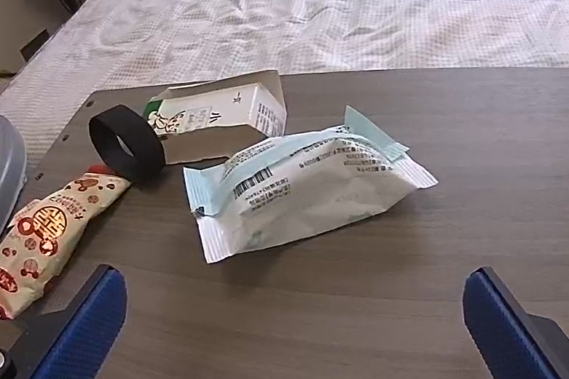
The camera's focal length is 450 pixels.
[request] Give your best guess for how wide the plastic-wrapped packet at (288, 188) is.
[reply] 4.9 centimeters
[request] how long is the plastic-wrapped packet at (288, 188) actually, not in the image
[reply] 10.3 centimeters
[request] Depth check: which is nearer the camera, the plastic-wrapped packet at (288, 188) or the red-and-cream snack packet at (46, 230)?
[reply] the plastic-wrapped packet
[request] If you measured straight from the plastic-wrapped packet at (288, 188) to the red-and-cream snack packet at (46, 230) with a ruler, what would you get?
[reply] 14.8 centimeters
